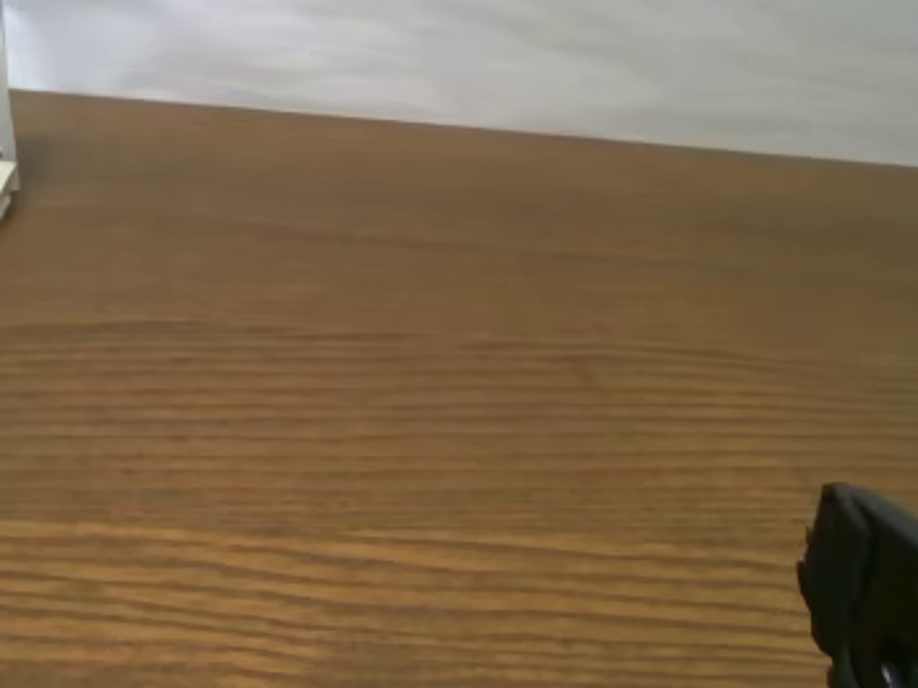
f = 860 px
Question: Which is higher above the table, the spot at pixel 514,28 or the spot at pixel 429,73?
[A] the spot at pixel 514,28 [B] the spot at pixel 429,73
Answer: [A]

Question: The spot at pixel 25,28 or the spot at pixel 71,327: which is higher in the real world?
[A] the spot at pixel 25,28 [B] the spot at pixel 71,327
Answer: [A]

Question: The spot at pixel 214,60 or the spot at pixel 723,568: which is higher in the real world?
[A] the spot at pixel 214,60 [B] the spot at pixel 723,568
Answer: [A]

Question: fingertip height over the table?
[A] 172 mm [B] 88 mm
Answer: [A]

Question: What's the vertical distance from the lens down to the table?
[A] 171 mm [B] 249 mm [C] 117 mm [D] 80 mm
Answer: [B]

